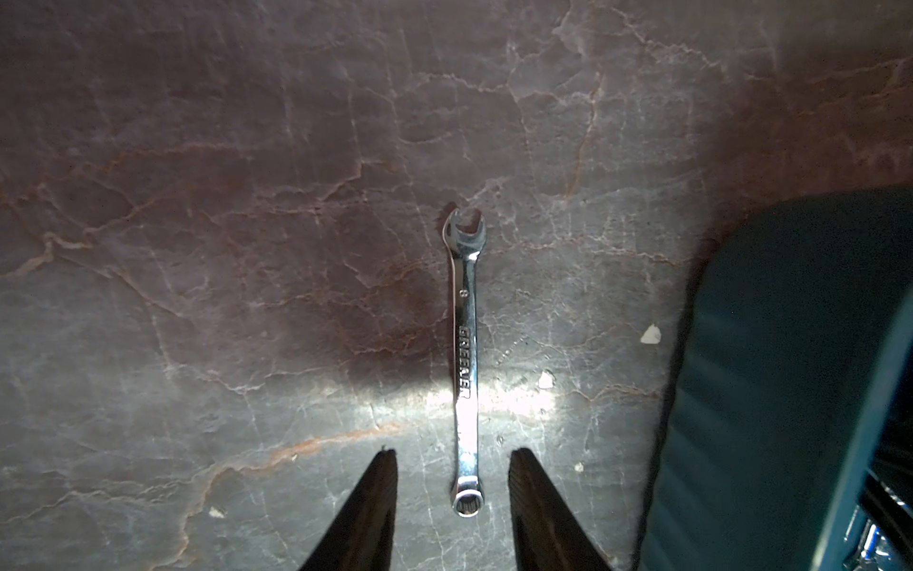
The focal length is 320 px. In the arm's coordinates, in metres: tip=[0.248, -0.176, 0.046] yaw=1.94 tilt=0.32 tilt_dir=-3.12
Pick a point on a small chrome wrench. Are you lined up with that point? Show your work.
Small chrome wrench: at (464, 244)
Going straight down, the gripper lands at: (444, 397)
Error right in the picture ≈ 0.009 m
Error up in the picture ≈ 0.059 m
Picture right, in the arm's axes = (cos(yaw), sin(yaw)) = (cos(1.94), sin(1.94)) = (-0.361, 0.933)
Picture up, in the arm's axes = (-sin(yaw), cos(yaw)) = (-0.933, -0.361)
Move = error right × picture right + error up × picture up = 0.009 × (-0.361, 0.933) + 0.059 × (-0.933, -0.361) = (-0.058, -0.013) m
New position = tip + move = (0.248, -0.176) + (-0.058, -0.013) = (0.190, -0.189) m
Distance to move = √((-0.058)² + (-0.013)²) = 0.059 m
Lined up (within 0.02 m)? 0.059 ≥ 0.02, so no
